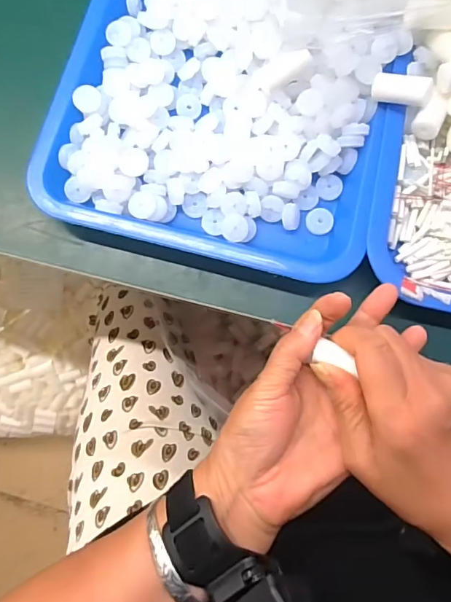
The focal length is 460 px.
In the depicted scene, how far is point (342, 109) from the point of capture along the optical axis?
0.337 meters

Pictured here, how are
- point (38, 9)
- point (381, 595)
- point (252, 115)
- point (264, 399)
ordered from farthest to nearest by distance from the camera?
point (38, 9) → point (252, 115) → point (381, 595) → point (264, 399)

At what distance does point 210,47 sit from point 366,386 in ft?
0.975

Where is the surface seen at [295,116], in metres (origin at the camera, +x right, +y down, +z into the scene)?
(0.055, -0.146, 0.349)

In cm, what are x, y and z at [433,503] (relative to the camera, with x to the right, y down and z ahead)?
(11.2, 10.8, 25.8)

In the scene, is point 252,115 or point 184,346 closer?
point 252,115

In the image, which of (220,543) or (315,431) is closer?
(220,543)

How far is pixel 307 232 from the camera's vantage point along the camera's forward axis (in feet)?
1.180

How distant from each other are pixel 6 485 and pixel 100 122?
99.7 centimetres

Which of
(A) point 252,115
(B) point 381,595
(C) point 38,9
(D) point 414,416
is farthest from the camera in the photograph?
(C) point 38,9

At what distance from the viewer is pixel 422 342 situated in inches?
12.05

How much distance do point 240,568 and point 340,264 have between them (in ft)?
0.661

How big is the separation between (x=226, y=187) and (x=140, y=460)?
0.305 metres

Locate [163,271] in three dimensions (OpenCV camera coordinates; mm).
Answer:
(-49, -24, 361)

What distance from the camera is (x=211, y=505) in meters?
0.277

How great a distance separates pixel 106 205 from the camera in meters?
0.342

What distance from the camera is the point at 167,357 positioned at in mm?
556

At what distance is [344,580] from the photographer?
0.321m

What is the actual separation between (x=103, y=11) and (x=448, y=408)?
39.0 cm

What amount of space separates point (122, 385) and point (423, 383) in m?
0.358

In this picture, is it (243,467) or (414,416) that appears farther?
(243,467)

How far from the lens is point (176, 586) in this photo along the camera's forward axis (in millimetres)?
266

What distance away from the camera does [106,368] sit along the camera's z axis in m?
0.548
